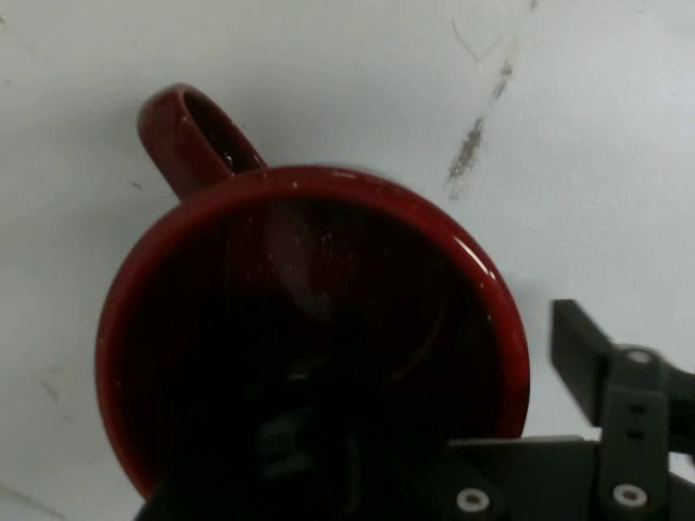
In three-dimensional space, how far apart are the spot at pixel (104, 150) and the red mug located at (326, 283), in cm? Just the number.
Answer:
8.3
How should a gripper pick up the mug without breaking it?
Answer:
Grip it gently by the handle or rim and avoid squeezing too hard.
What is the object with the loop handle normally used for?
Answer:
It is normally used for holding drinks such as coffee or tea.
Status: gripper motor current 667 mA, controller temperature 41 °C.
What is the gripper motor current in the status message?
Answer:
The gripper motor current is 667 mA.
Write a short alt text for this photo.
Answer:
Red mug on a scuffed white surface
